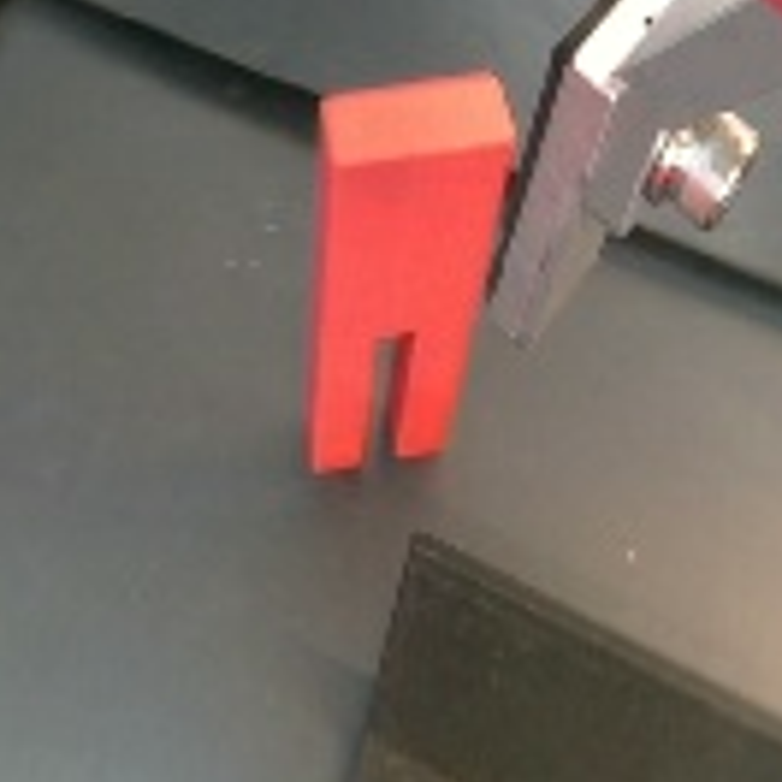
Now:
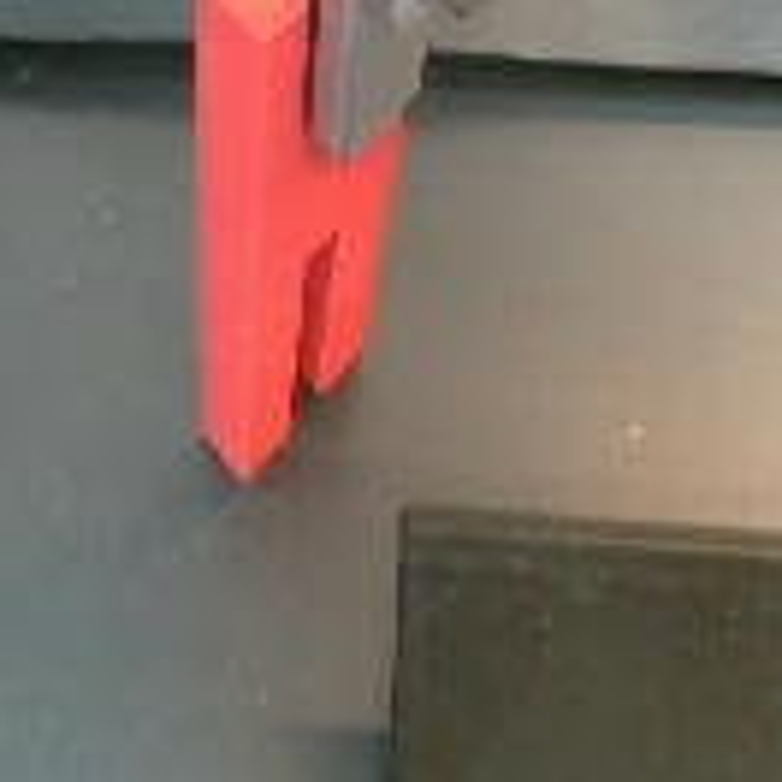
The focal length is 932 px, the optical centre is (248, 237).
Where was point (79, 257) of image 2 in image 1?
[243, 251]
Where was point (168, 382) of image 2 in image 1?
[286, 371]
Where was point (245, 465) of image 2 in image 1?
[317, 461]
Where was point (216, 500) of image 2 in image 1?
[298, 475]
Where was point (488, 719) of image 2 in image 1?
[443, 702]
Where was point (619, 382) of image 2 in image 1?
[631, 511]
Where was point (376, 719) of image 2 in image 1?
[372, 669]
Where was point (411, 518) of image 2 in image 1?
[418, 540]
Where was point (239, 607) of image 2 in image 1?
[297, 552]
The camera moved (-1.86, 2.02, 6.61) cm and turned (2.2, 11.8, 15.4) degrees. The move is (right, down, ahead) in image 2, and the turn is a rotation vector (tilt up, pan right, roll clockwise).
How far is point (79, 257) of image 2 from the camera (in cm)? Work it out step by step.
In image 1: (243, 251)
Lens distortion: small
Without the rotation = (243, 251) rotated by (-2.2, -11.8, -15.4) degrees = (59, 314)
Parallax in y = 314 - 257 = 57 px
Pixels from centre = 314 - 237 = 77 px
Depth = (focal length * move down - pixels from centre * move ahead) / parallax = (932 * 2.02 - 77 * 6.61) / 57 = (1882.64 - 508.97) / 57 = 1373.67 / 57 = 24.1 cm
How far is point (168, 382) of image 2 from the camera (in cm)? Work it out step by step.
In image 1: (286, 371)
Lens distortion: small, but non-square pixels can throw off triangulation
Depth by eye ≈ 21.7 cm
